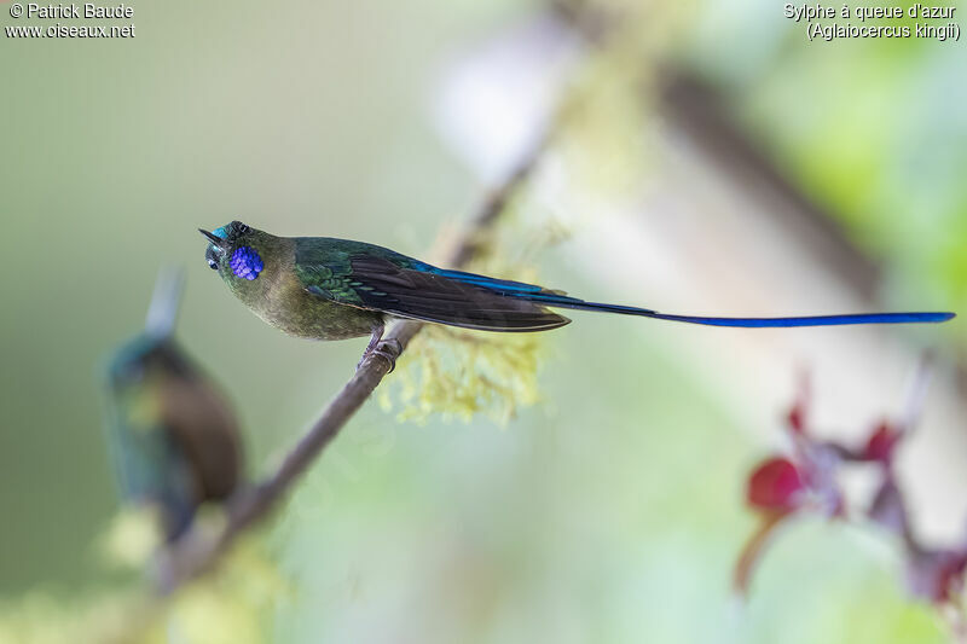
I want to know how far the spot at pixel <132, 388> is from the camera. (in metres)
Roughly 0.424 m from the viewpoint.
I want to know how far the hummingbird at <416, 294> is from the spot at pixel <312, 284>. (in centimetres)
Close to 2.5 cm.
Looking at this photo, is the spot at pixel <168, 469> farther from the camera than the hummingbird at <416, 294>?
Yep.
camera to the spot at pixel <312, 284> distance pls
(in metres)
The camera is 0.300 m from the spot at pixel <312, 284>.
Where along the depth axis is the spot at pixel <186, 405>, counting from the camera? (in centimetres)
Roughly 41.5 cm from the viewpoint.
